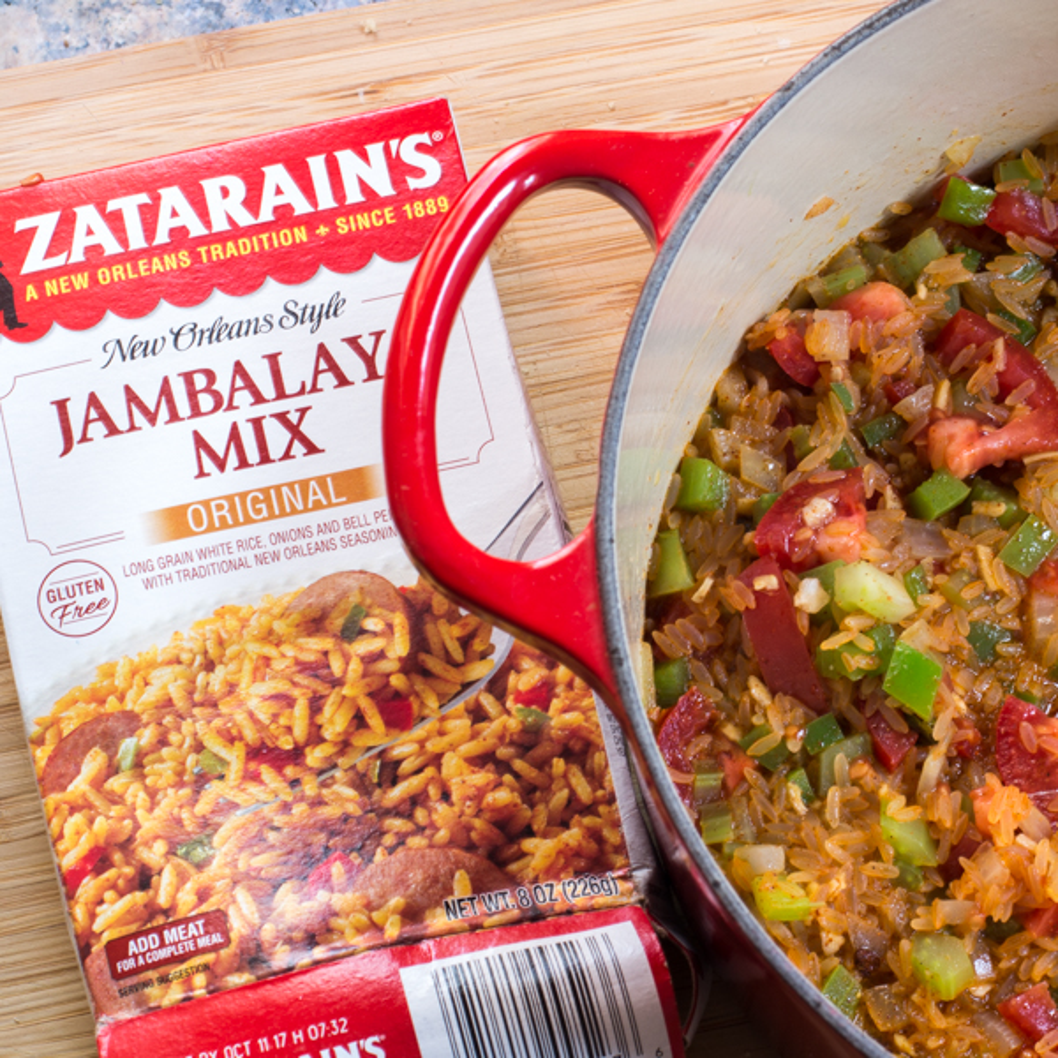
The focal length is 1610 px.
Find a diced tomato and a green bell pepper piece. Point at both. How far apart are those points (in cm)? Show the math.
Diced tomato: at (780, 635), depth ~ 26.6 cm
Green bell pepper piece: at (914, 679), depth ~ 26.1 cm
Gap in the image plane ~ 2.2 cm
Depth gap = 26.6 - 26.1 = 0.5 cm
Straight-line distance = sqrt(gap in the image plane**2 + depth gap**2) = sqrt(2.2**2 + 0.5**2) = 2.3 cm
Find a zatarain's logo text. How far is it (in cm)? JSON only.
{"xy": [230, 203], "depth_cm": 31.3}
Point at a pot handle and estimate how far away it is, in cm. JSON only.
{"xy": [420, 357], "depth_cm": 23.3}
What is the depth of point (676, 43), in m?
0.324
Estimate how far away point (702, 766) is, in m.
0.267
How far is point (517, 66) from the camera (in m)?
0.323
